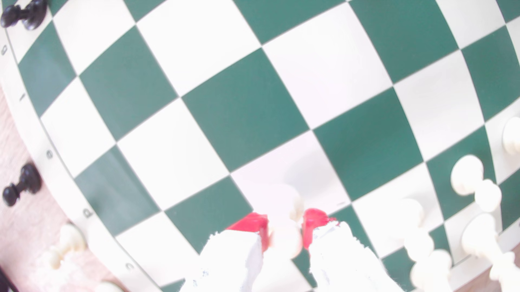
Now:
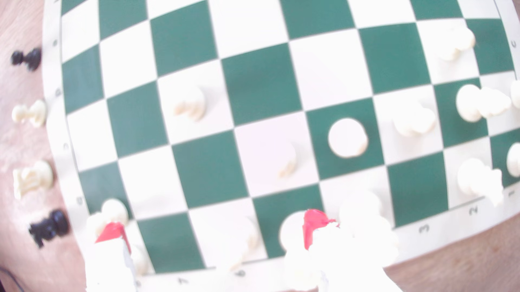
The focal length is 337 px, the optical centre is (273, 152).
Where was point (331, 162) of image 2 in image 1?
[452, 202]
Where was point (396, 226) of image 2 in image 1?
[502, 231]
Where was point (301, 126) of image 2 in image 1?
[423, 179]
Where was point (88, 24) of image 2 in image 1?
[86, 118]
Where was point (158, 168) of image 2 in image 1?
[268, 265]
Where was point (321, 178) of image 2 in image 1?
[444, 220]
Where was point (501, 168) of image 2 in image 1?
out of view
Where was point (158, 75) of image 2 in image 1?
[231, 168]
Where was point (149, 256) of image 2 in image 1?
out of view
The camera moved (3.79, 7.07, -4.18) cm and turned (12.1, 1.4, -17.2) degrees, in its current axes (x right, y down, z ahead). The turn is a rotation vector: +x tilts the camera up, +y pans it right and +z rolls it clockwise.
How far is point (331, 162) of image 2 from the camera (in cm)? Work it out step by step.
Match in image 1: (452, 202)
Lens distortion: too large to triangulate
Estimated depth ≈ 17.1 cm
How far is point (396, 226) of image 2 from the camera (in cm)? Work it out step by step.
Match in image 1: (502, 231)
Lens distortion: too large to triangulate
Estimated depth ≈ 17.2 cm
